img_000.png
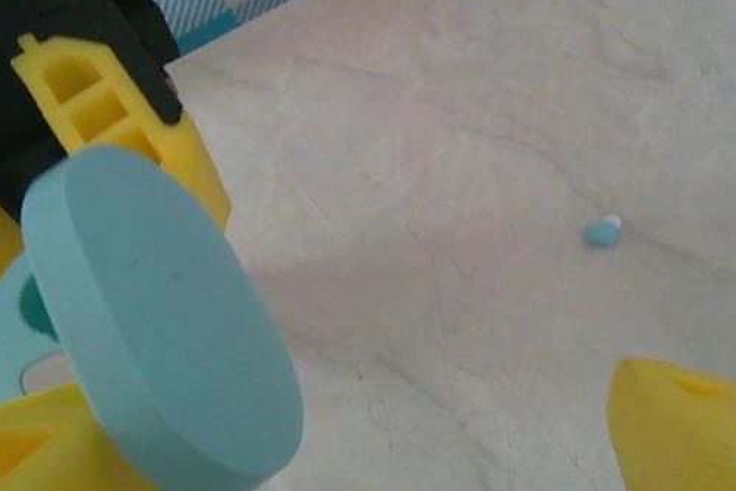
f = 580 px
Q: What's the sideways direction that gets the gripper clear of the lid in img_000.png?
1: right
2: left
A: 1: right
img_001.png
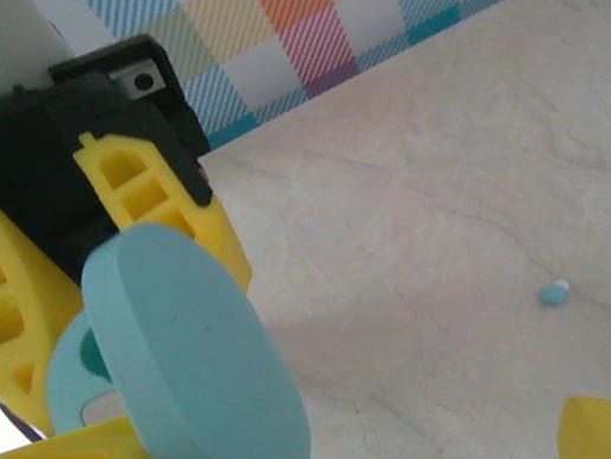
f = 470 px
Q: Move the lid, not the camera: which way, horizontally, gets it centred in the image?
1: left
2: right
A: 2: right
